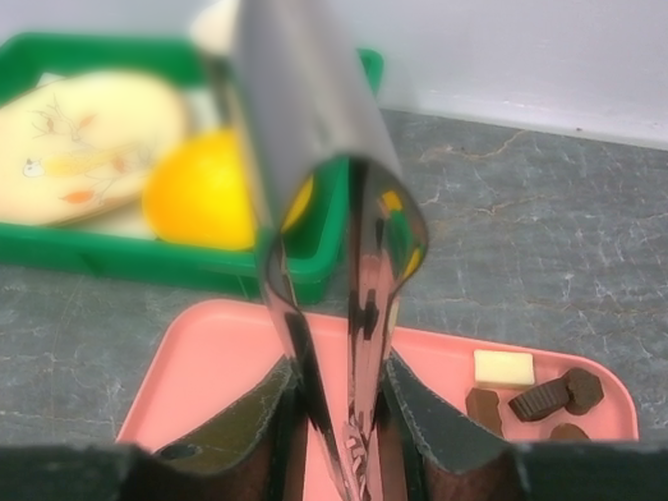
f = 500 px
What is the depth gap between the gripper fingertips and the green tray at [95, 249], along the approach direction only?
15.5 cm.

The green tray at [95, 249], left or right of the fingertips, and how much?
Roughly 16.7 cm left for the green tray at [95, 249].

